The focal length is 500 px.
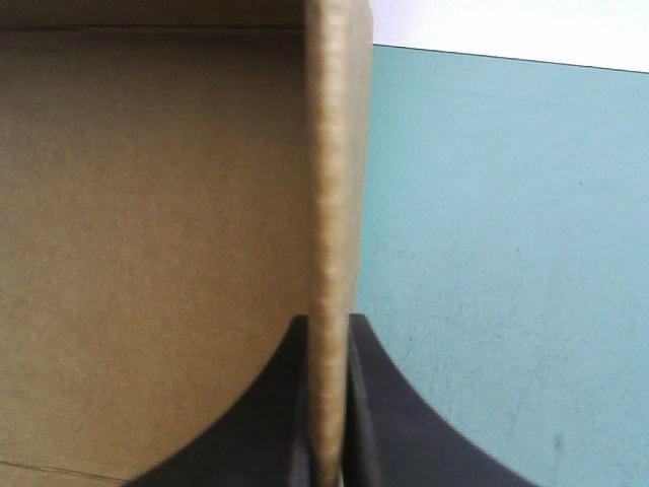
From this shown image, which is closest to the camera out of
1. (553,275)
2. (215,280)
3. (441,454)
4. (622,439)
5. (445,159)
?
(441,454)

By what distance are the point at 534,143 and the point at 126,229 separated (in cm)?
39.5

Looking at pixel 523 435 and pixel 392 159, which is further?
pixel 392 159

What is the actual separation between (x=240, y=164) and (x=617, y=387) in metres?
0.331

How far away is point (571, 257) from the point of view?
412 millimetres

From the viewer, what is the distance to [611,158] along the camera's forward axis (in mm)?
451

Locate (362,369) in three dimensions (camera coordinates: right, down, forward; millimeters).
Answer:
(7, 28, 92)

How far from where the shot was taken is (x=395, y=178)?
0.467m

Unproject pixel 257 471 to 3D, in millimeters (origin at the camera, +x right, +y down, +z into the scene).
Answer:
(-8, 31, 62)

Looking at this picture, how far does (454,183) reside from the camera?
458mm

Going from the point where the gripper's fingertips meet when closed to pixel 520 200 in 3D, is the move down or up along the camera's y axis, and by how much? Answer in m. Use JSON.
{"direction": "up", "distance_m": 0.049}

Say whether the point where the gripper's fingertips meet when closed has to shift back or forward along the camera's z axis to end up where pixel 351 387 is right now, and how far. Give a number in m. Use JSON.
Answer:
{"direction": "back", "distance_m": 0.035}

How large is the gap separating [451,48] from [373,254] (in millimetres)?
254

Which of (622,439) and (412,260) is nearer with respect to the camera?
(622,439)

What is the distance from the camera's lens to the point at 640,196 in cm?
43.1

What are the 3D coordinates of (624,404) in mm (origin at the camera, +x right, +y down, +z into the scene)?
(212, 130, 356)

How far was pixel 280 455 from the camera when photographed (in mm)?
66

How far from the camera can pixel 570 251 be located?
415 mm

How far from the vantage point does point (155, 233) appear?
0.190m

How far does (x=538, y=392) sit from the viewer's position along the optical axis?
36.7 cm

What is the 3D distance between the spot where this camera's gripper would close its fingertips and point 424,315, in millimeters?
295

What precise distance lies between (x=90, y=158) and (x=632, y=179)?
0.435m

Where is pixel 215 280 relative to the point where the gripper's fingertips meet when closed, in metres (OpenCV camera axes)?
(-0.042, -0.009, 0.068)

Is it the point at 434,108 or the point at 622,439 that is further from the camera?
the point at 434,108

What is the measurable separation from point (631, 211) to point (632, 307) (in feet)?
0.284

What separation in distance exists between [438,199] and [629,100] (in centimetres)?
21.0

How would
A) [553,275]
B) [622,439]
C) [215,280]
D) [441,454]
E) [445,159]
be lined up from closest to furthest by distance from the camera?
1. [441,454]
2. [215,280]
3. [622,439]
4. [553,275]
5. [445,159]
